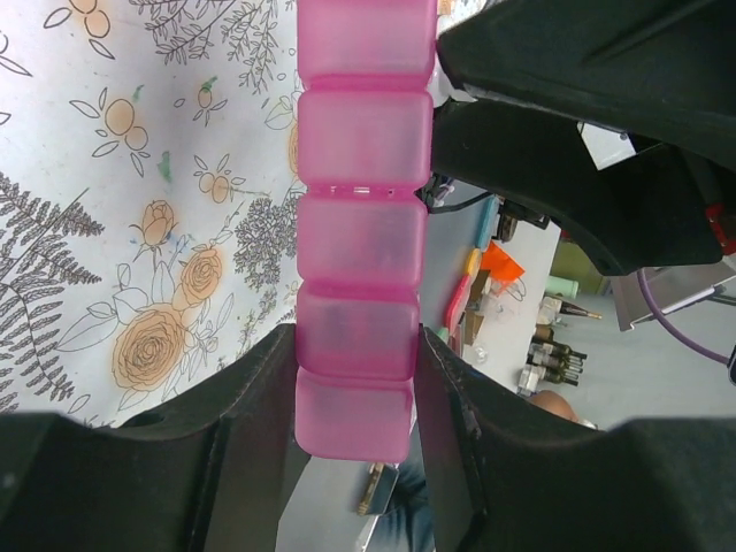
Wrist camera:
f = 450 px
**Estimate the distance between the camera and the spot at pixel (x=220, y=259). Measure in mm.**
approx. 228 mm

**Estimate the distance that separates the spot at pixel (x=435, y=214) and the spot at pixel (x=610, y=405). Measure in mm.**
approx. 2460 mm

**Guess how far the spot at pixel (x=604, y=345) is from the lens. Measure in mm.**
approx. 2625 mm

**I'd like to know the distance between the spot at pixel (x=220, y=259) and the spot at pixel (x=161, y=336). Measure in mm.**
approx. 47 mm

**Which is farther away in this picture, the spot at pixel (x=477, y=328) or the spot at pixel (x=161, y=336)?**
the spot at pixel (x=477, y=328)

